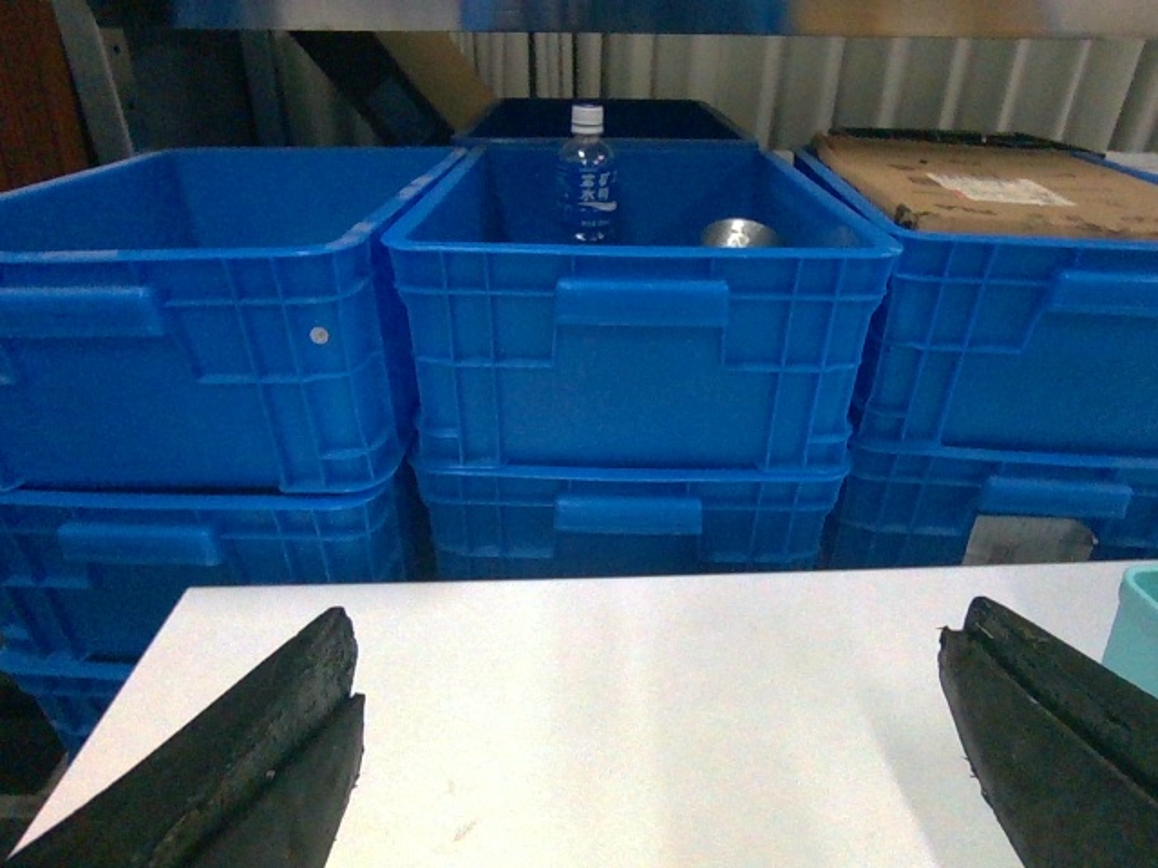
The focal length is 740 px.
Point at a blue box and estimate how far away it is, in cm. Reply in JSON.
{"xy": [645, 351], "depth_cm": 46.3}
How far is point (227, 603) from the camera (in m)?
0.468
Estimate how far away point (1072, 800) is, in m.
0.081
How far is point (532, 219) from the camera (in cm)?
80.5
